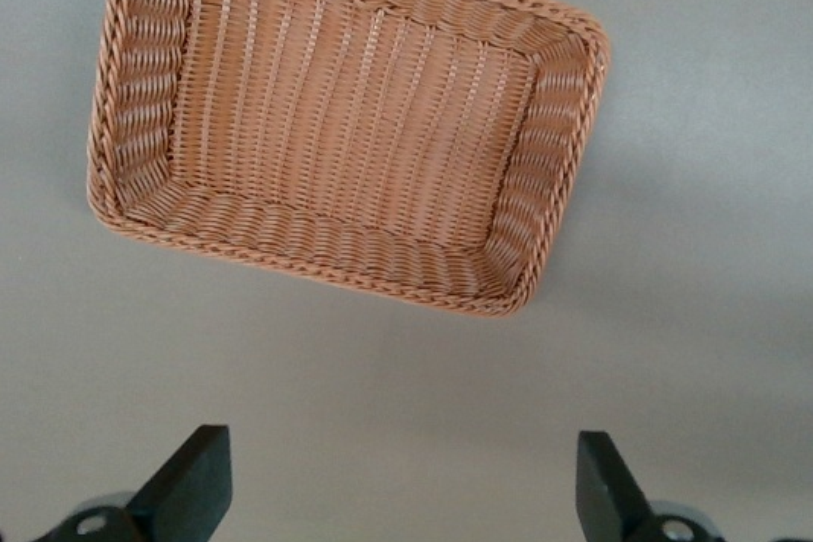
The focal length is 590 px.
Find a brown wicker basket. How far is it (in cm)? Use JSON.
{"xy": [337, 107], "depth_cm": 47.5}
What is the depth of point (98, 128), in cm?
40.2
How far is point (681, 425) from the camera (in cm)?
62.0
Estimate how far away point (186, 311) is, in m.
0.516
